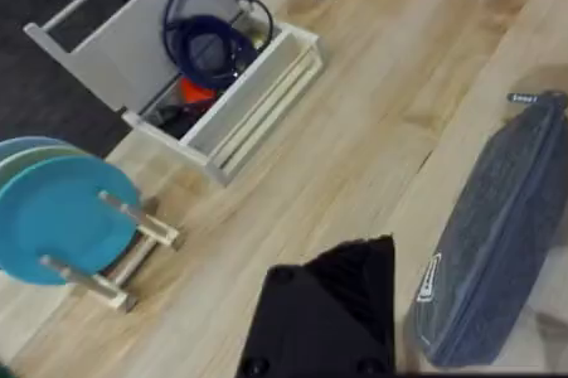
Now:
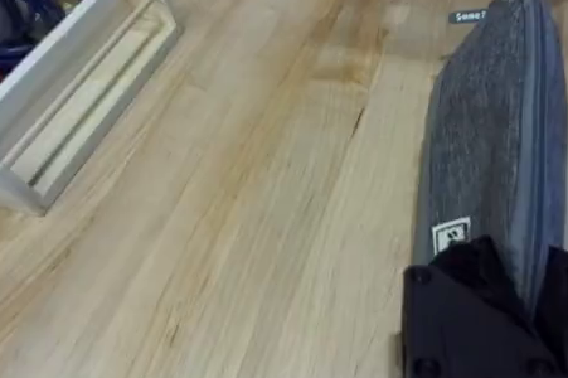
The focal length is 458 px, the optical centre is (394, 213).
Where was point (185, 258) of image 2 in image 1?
[296, 234]
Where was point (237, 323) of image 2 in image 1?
hidden
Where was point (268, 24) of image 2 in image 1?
[384, 70]
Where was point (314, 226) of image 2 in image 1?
[375, 231]
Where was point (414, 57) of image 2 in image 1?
[481, 116]
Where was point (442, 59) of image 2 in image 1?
[500, 123]
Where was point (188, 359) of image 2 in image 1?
hidden
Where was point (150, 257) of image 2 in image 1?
[277, 228]
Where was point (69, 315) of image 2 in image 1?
[230, 252]
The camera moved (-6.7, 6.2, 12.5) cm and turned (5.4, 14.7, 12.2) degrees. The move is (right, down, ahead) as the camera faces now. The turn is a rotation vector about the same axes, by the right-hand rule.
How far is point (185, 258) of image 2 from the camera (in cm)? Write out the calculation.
Match in image 1: (296, 234)
Lens distortion: small
With the camera's turn undone = (296, 234) rotated by (-5.4, -14.7, -12.2) degrees = (174, 317)
Shift in y = 317 − 258 = 59 px
Pixels from centre = 317 − 213 = 104 px
Depth = (focal length × move down − pixels from centre × move ahead) / shift = (458 × 6.2 − 104 × 12.5) / 59 = (2839.6 − 1300) / 59 = 1539.6 / 59 = 26.1 cm
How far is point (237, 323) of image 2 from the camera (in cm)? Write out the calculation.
Match in image 1: hidden, so can't triangulate
Depth by eye ≈ 24.5 cm
